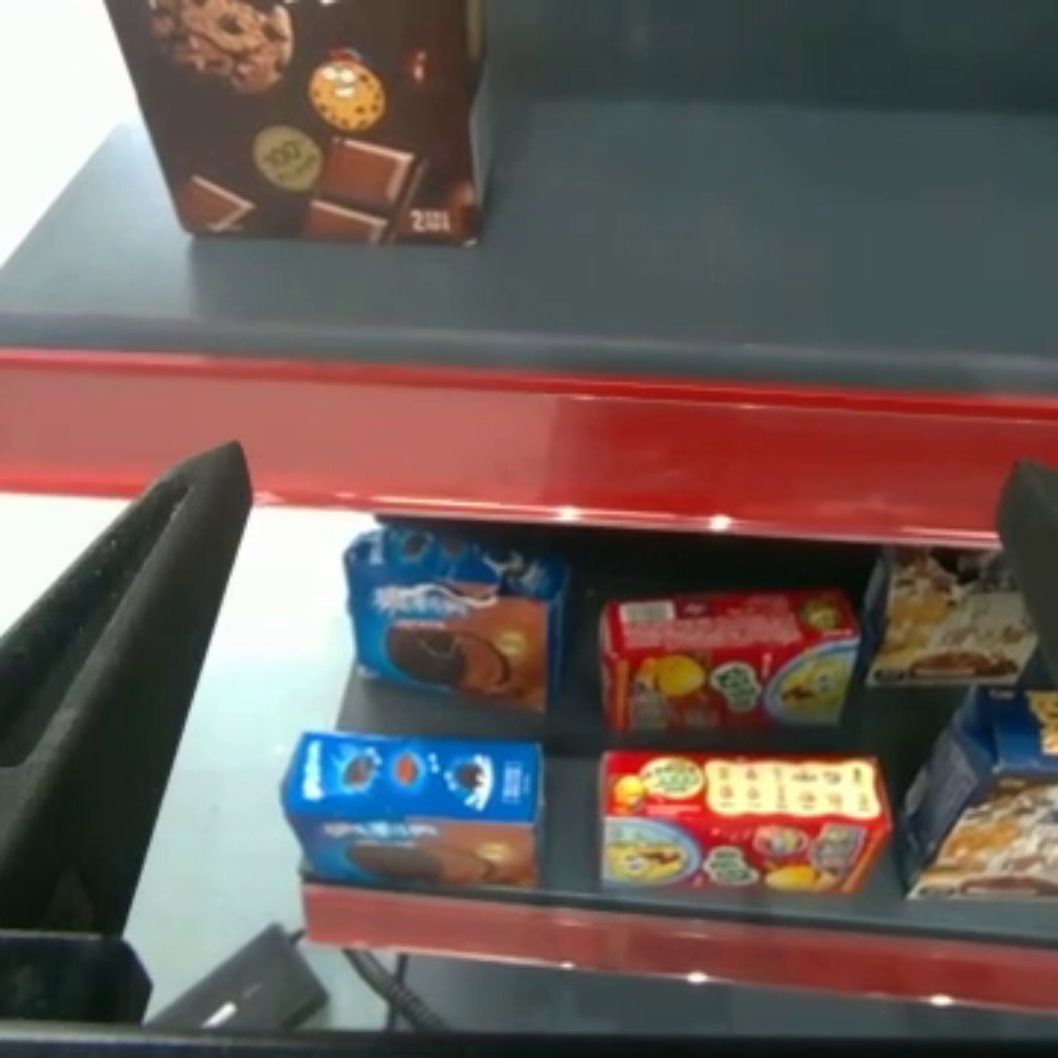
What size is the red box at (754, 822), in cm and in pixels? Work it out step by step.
Real span ~ 14.6 cm
Edge pixels: (603, 820), (888, 825)
Span in pixels = sqrt((888 - 603)**2 + (825 - 820)**2) = 285 px
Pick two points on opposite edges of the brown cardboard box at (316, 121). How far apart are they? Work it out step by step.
Real span ~ 8.8 cm
Edge pixels: (148, 121), (474, 121)
Span in pixels = 474 - 148 = 326 px
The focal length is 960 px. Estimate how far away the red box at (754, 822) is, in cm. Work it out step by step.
Distance from the camera = focal length * real span / span in pixels = 960 * 14.6 / 285 = 49.2 cm
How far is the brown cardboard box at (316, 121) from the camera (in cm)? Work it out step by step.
Distance from the camera = focal length * real span / span in pixels = 960 * 8.8 / 326 = 25.9 cm
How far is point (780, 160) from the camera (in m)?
0.303
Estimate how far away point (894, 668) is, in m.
0.613
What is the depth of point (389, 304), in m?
0.257
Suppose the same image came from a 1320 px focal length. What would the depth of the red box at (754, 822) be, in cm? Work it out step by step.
Distance from the camera = focal length * real span / span in pixels = 1320 * 14.6 / 285 = 67.6 cm
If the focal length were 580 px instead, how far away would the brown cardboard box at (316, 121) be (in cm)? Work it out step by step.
Distance from the camera = focal length * real span / span in pixels = 580 * 8.8 / 326 = 15.7 cm
